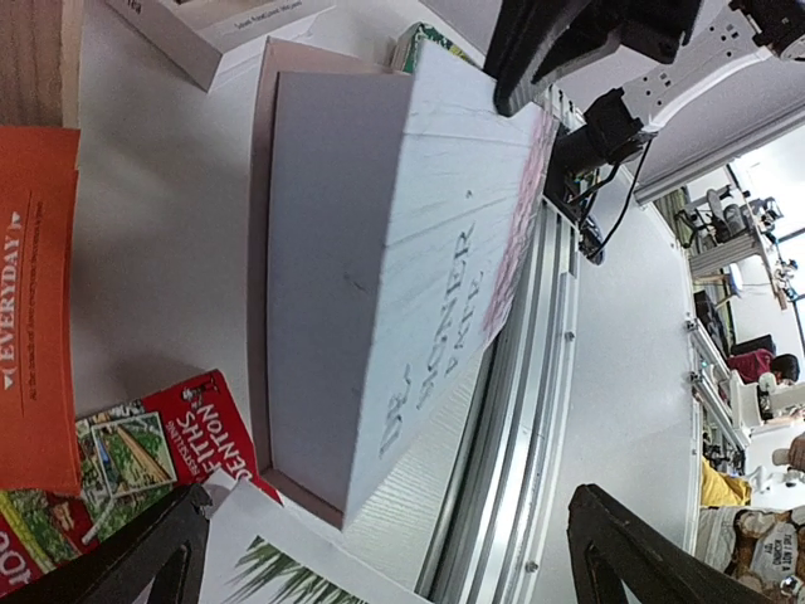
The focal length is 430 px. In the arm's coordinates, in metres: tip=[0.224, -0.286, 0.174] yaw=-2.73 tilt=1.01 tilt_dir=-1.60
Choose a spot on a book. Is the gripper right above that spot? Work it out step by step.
Book: at (149, 446)
Where the gripper would land: (257, 491)
Error right in the picture ~ -0.049 m
Error up in the picture ~ 0.016 m
Picture right, in the arm's axes = (cos(yaw), sin(yaw)) = (cos(-2.73), sin(-2.73)) = (-0.916, -0.400)
Picture up, in the arm's axes = (-sin(yaw), cos(yaw)) = (0.400, -0.916)
Move = error right * picture right + error up * picture up = -0.049 * (-0.916, -0.400) + 0.016 * (0.400, -0.916) = (0.051, 0.005) m
Goal = tip + move = (0.224, -0.286) + (0.051, 0.005) = (0.275, -0.281) m
Distance to move = sqrt(0.051**2 + 0.005**2) = 0.051 m
Lined up (within 0.02 m)? 0.051 >= 0.02, so no
